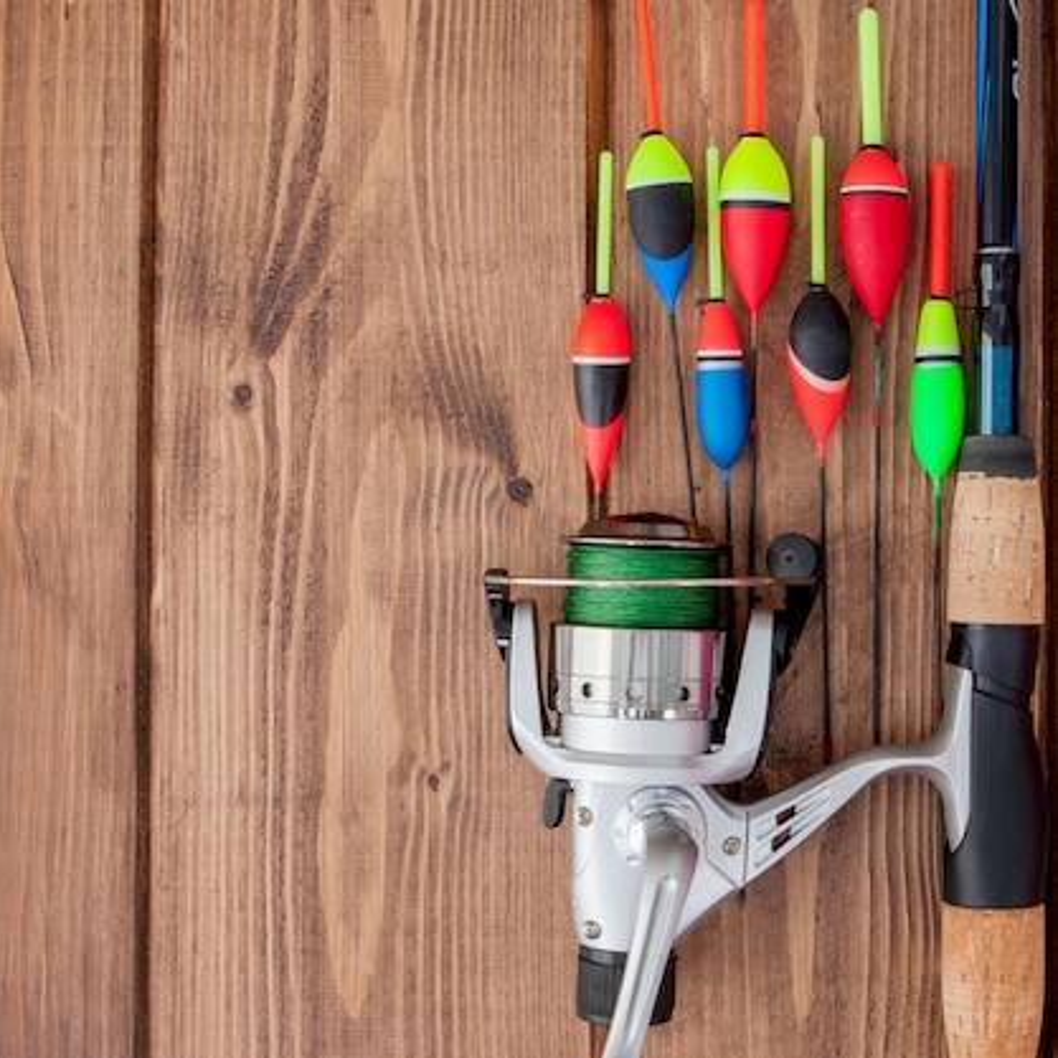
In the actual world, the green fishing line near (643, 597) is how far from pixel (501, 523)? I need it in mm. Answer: The vector from the green fishing line near (643, 597) to pixel (501, 523) has a length of 61 mm.
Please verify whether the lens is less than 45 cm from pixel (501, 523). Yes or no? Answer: No.
